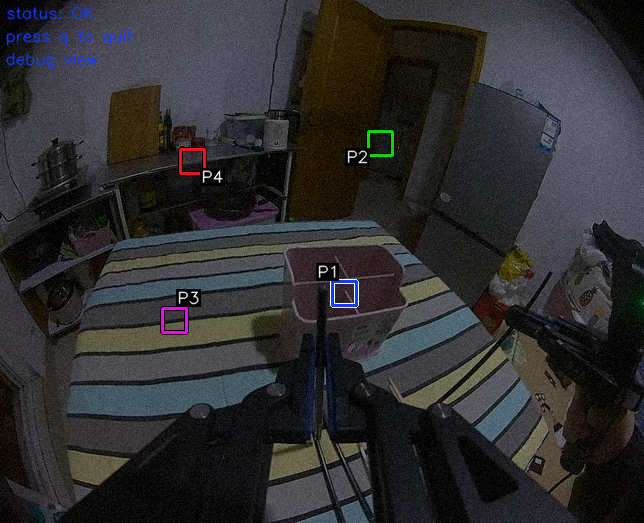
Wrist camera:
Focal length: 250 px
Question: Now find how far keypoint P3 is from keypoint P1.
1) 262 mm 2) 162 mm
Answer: 1

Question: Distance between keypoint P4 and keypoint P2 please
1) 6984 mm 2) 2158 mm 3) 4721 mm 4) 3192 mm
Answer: 4

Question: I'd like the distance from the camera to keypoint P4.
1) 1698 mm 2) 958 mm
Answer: 2

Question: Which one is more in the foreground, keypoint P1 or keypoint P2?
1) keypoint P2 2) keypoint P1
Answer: 2

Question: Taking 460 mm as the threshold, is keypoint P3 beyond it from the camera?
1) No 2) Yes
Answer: 1

